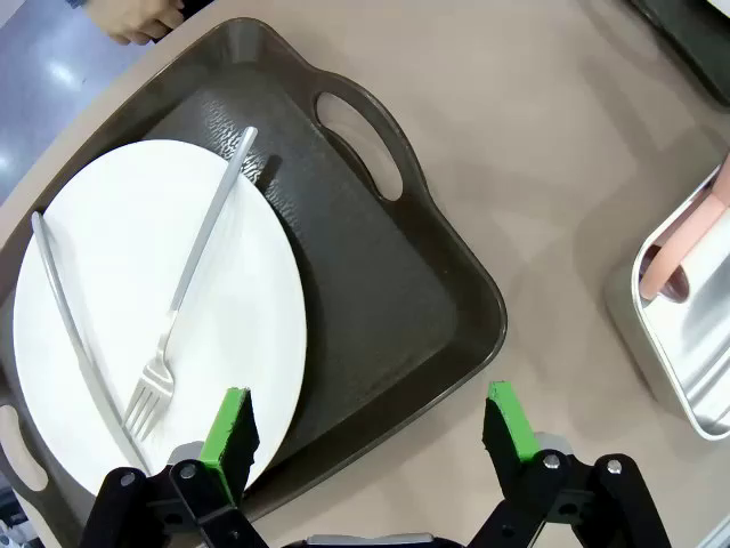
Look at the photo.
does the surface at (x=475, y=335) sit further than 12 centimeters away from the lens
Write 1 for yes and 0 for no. 1
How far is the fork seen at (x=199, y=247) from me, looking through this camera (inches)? Roughly 9.7 inches.
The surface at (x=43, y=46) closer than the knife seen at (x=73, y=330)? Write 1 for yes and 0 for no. 0
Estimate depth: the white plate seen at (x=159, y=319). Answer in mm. Somewhere near 260 millimeters.
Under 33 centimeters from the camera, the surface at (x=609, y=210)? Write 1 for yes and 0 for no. 1
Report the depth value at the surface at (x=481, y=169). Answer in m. Looks like 0.248 meters.
